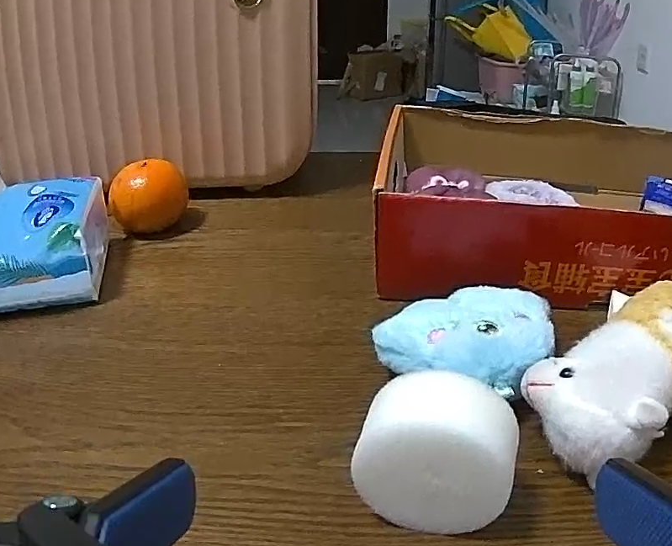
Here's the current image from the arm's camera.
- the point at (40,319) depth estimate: 37.9cm.
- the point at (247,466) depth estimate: 26.6cm.
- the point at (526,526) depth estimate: 22.8cm.
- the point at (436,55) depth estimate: 301.8cm.
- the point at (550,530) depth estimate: 22.6cm.
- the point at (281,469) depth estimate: 26.3cm.
